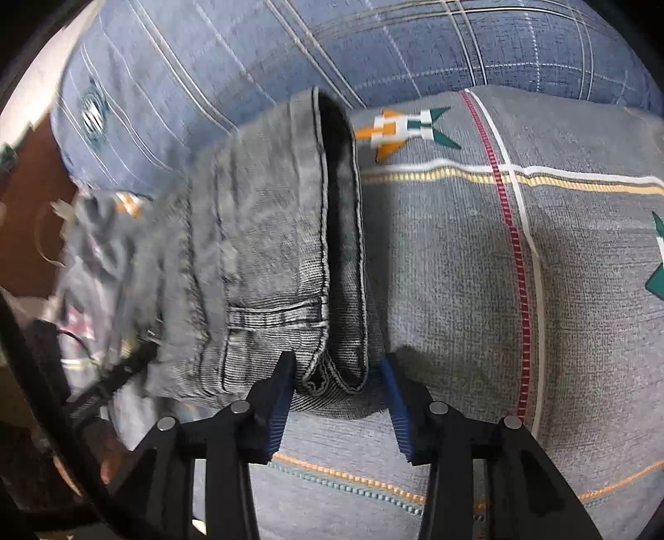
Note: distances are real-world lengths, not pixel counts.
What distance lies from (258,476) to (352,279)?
155 millimetres

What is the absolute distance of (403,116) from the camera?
0.19m

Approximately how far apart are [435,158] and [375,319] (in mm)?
121

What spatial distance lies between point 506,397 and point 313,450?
0.370ft

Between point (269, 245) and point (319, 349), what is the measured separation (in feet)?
0.20

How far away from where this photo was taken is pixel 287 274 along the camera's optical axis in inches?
4.81

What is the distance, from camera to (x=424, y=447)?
0.206 feet

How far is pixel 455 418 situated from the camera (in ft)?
0.23

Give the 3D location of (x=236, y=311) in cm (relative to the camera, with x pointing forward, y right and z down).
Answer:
(13.6, -5.6, 1.1)

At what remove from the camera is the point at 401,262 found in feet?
0.46

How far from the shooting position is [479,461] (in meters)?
0.09

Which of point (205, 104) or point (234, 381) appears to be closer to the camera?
point (234, 381)

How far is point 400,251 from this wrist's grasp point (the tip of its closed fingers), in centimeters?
7.1

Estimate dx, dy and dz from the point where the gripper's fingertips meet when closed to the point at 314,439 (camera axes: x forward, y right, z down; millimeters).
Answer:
(6, -14, 53)

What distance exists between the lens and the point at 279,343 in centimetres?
11.9

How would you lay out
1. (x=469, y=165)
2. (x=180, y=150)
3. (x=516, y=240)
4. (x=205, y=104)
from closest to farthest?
(x=516, y=240), (x=469, y=165), (x=205, y=104), (x=180, y=150)

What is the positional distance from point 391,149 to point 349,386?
0.563 feet

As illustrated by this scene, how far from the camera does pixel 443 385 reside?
0.375ft

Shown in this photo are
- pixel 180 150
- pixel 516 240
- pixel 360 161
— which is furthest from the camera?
pixel 180 150

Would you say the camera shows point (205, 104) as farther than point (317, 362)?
Yes

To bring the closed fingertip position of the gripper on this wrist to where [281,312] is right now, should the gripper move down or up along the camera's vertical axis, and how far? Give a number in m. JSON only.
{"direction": "up", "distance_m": 0.027}

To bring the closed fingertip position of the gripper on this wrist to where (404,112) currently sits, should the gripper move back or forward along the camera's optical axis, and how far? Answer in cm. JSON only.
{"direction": "forward", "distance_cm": 6.7}

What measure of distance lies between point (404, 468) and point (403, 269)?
0.11 meters

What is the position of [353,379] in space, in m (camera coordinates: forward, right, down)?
(0.114, 0.008, 0.041)

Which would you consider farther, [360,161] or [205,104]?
[205,104]

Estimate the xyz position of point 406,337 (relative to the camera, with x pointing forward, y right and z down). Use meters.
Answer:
(0.129, 0.037, 0.024)

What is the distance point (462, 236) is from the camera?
0.425 ft
